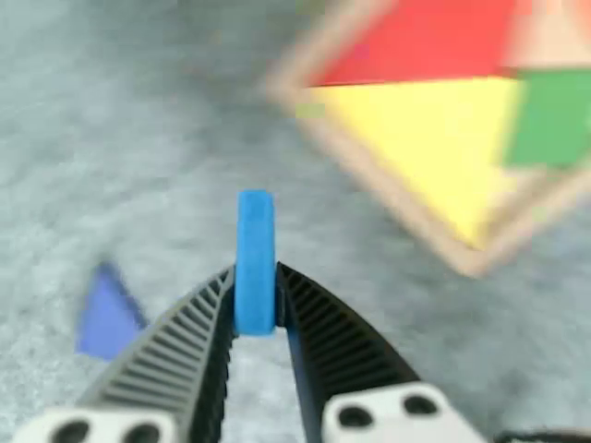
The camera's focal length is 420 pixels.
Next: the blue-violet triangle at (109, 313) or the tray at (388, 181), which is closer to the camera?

The tray

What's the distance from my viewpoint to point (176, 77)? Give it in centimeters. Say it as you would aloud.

Sixteen centimetres

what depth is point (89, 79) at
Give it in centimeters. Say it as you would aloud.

Sixteen centimetres

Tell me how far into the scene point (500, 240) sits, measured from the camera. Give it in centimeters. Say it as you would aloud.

Seventeen centimetres

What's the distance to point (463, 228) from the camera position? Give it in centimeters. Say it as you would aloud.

Seventeen centimetres

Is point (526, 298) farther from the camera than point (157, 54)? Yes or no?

Yes

